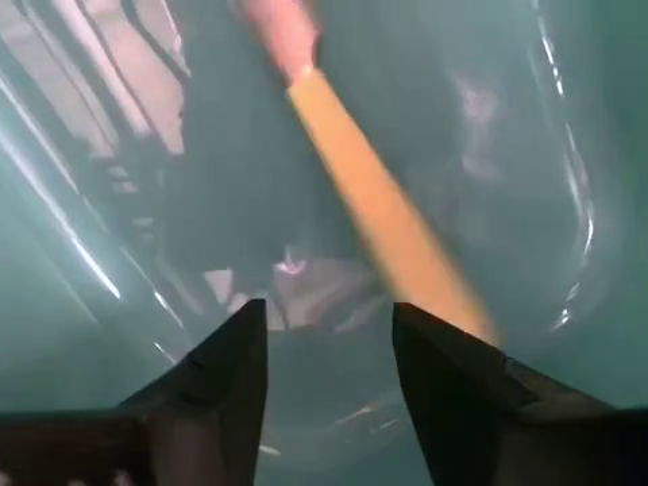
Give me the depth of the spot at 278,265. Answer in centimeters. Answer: About 13.1 centimetres.
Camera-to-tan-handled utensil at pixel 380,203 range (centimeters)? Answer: About 12.8 centimetres.
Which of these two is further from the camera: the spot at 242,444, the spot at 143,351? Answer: The spot at 143,351.
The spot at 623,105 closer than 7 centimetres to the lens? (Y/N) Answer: N.
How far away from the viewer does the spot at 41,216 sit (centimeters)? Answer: About 11.5 centimetres.
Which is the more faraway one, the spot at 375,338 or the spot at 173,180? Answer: The spot at 375,338.
